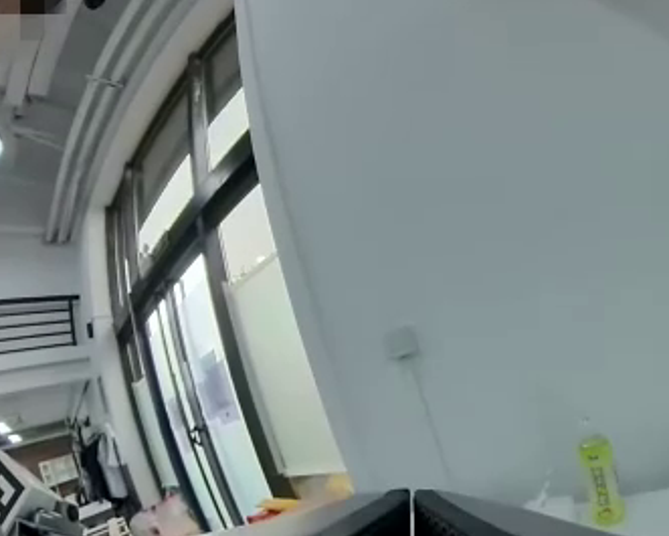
I need to know if the bottle at (599, 478) is closer than 19 cm to the camera. (yes/no)
=> no
Of the surface at (425, 136) and the surface at (229, 502), which one is farther from the camera?
=> surface at (229, 502)
How far back from the lens is the surface at (279, 280), in cm? Number only.
=> 167.6
please estimate depth for the surface at (285, 219)
[cm] Number only.
=> 119.9
Which sits closer to the camera, the surface at (292, 257) or the surface at (655, 433), in this frame?
=> surface at (655, 433)
